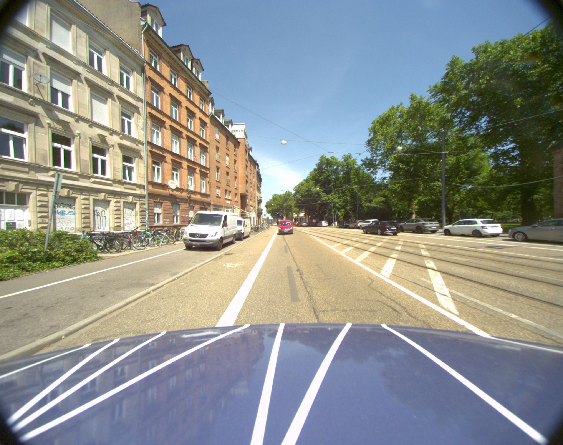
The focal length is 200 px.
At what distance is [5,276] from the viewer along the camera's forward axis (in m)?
5.27

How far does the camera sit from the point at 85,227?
12.3m

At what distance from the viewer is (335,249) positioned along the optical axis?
1180cm

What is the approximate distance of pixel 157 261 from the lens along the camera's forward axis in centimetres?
847

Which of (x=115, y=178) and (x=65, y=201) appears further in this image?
(x=115, y=178)

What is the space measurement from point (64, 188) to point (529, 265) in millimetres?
21947

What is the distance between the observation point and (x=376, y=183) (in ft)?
119

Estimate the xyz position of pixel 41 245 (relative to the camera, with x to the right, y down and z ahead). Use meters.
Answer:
(-8.20, 0.70, 6.73)

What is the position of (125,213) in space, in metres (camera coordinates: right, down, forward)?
(-11.81, -0.86, 14.87)

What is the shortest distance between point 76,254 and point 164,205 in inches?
448

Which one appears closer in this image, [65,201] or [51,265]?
[51,265]

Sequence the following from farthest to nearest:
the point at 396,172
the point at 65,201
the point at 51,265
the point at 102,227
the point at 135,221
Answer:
the point at 396,172 → the point at 135,221 → the point at 102,227 → the point at 65,201 → the point at 51,265

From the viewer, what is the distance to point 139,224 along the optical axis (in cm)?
1571

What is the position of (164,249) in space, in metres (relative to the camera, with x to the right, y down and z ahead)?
(-7.03, 1.49, 11.77)

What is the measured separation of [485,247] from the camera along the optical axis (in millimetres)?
11772

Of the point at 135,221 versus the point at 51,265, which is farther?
the point at 135,221

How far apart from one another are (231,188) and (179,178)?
11406 millimetres

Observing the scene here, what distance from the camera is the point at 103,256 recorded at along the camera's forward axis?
9.51 m

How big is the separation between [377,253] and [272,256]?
211 inches

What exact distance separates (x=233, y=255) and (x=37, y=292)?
6.68 meters

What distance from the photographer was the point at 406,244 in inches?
527

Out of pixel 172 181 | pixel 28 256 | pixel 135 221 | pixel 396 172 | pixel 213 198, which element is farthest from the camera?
pixel 396 172

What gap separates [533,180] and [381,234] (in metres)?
20.6
